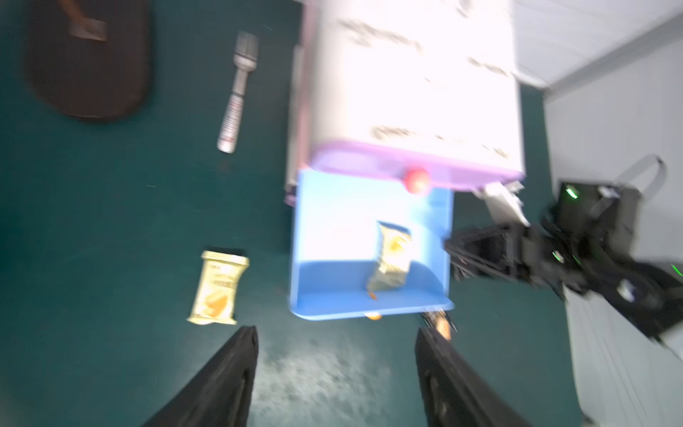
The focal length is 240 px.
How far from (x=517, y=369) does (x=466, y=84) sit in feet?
1.706

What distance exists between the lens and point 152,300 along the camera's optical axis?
298 mm

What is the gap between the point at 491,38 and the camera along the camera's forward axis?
0.669 ft

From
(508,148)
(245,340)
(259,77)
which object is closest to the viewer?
(245,340)

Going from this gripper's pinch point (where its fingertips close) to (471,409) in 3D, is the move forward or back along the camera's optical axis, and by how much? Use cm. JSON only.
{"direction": "back", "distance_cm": 3.5}

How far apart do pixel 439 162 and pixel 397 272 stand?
0.579 feet

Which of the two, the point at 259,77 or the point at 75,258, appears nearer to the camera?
the point at 75,258

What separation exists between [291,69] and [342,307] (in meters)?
0.354

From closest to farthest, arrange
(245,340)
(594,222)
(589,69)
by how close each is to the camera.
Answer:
(245,340), (594,222), (589,69)

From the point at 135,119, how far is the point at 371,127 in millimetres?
339

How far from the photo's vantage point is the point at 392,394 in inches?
14.71

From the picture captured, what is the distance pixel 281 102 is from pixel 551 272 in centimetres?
41.8

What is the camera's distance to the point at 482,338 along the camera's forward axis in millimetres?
437

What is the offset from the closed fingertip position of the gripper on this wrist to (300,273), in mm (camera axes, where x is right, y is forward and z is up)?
(-46, 192, -22)

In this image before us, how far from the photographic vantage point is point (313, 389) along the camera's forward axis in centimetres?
34.1

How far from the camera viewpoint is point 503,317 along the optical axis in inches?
18.05

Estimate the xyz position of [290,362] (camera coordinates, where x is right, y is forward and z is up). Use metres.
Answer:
(-0.067, 0.336, -0.202)

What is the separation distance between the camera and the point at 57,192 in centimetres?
28.4

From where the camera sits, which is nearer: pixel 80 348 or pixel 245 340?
pixel 245 340

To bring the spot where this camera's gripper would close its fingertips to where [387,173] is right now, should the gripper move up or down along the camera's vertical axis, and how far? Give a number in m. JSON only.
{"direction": "up", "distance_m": 0.080}

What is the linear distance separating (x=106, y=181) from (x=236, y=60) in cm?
23.8

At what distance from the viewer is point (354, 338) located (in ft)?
1.203

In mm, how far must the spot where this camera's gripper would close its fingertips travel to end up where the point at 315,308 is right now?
170

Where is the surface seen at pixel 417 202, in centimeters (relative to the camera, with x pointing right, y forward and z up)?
(11.2, 33.8, 0.9)

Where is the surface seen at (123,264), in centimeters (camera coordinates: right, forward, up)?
(-26.5, 29.4, -6.4)

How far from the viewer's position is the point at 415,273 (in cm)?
32.9

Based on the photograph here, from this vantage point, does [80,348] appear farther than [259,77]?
No
